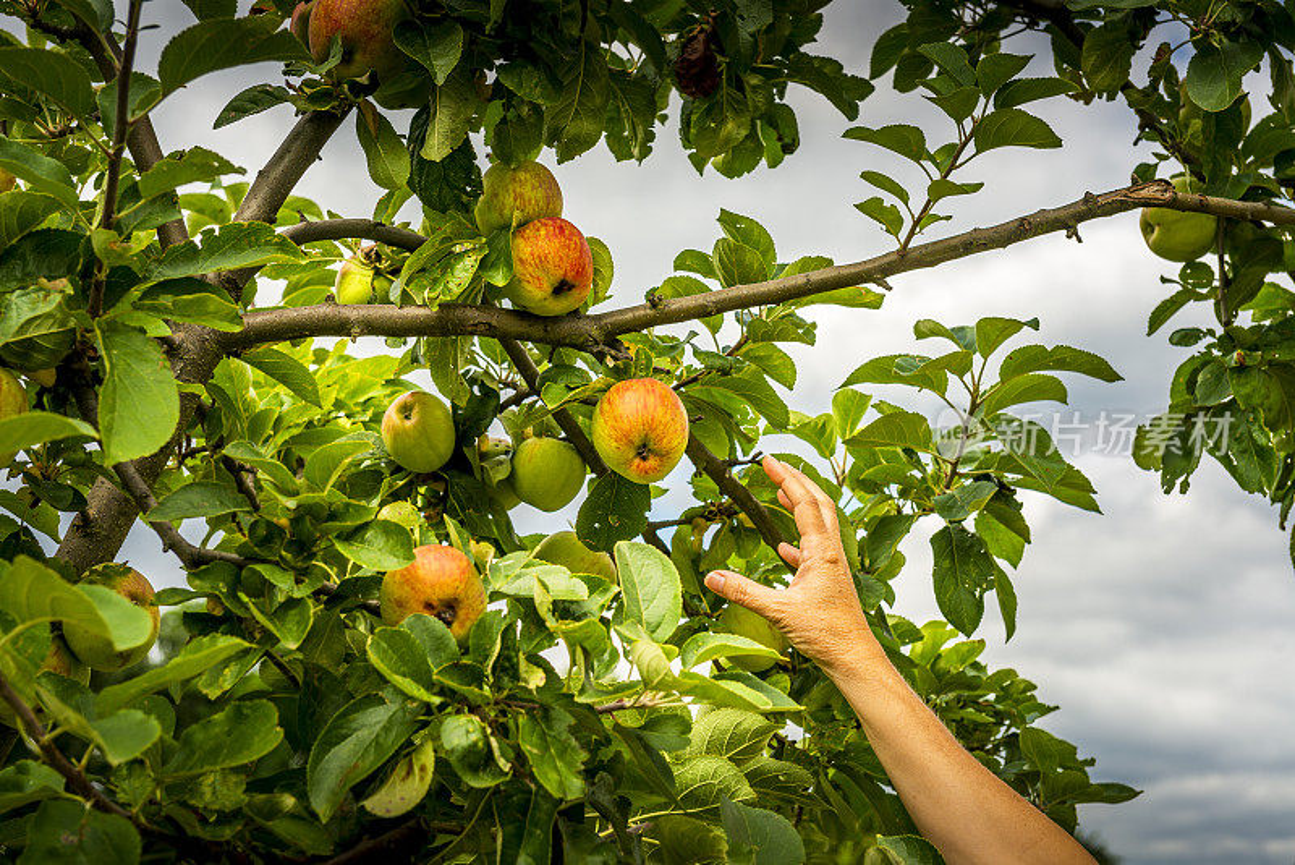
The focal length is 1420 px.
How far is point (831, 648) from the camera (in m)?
0.975
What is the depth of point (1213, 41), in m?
1.264
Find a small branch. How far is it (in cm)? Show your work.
Pixel: (560, 413)
Edge pixels: (504, 339), (604, 473)
Size in pixels = √((604 − 504)² + (473 − 339)²) = 167 px
Actual size ≈ 13.6 cm
Depth = focal length × actual size / size in pixels = 1420 × 13.6 / 167 = 115.6 cm
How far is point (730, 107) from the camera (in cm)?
120.6
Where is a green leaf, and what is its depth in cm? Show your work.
Pixel: (172, 671)
Edge pixels: (96, 707), (238, 639)
Size in pixels = √((238 − 96)² + (707 − 639)²) = 157 px
Actual size ≈ 7.9 cm
Depth = focal length × actual size / size in pixels = 1420 × 7.9 / 157 = 71.5 cm
